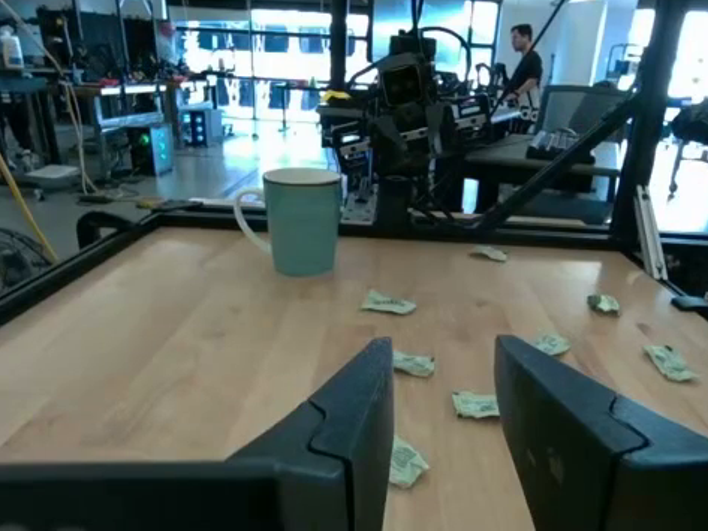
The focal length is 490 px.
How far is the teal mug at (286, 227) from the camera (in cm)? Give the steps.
True span: about 12.8 cm
Edges: (286, 169), (286, 274)
Span in pixels = 274 - 169 = 105 px
Distance from the camera = focal length * true span / span in pixels = 490 * 12.8 / 105 = 59.7 cm
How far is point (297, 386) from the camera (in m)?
0.390
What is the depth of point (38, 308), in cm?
48.6
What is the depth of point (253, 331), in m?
0.470
